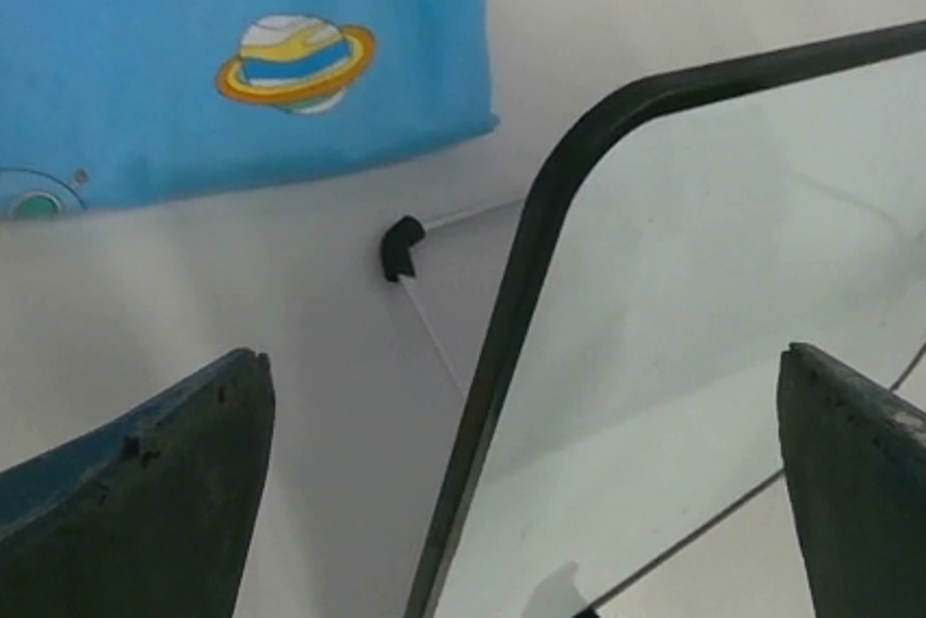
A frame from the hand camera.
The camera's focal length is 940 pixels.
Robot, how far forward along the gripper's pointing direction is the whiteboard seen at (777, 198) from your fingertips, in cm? 5.7 cm or so.
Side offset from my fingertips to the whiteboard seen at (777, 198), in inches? That's 2.2 in to the right.
